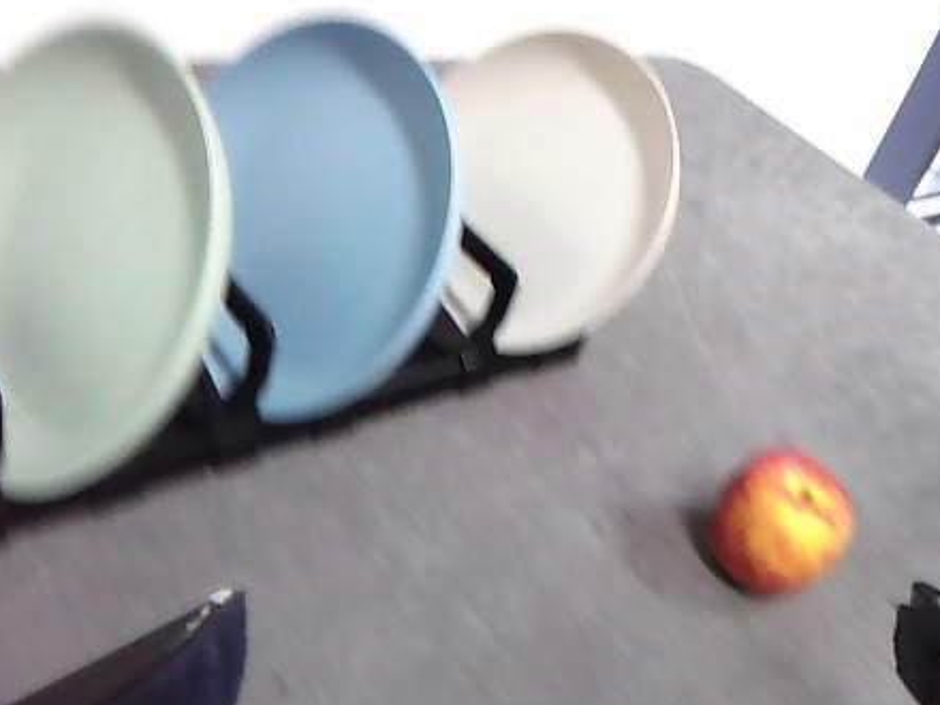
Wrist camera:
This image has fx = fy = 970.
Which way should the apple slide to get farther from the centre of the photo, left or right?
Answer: right
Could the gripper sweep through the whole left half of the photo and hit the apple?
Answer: no
